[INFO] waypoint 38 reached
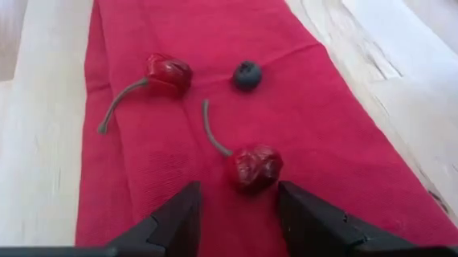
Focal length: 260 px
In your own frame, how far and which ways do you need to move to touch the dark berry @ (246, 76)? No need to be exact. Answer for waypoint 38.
0.01 metres right, 0.04 metres up and 0.04 metres forward to reach the dark berry @ (246, 76).
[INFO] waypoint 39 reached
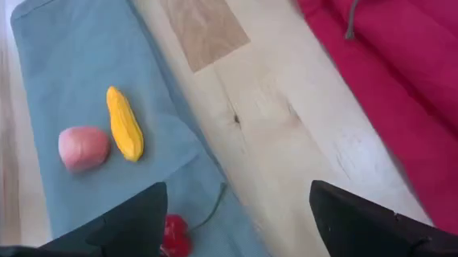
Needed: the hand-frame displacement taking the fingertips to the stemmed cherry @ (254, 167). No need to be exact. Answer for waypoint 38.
0.01 metres right, 0.01 metres up and 0.00 metres forward, relative to the hand.
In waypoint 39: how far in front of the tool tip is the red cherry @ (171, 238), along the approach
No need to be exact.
0.01 metres more.
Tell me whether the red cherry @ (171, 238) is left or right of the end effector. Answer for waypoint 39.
Left!
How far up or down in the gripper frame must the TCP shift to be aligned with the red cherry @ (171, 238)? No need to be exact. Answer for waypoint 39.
Shift 0.03 metres down to line up.
